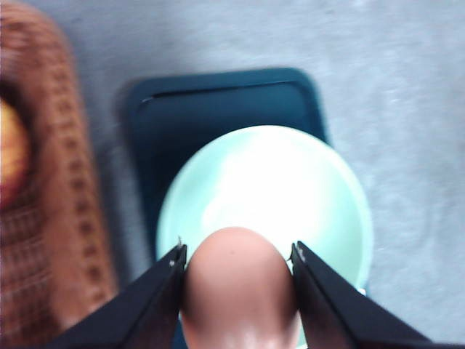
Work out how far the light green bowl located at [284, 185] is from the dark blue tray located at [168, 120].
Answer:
Close to 102mm.
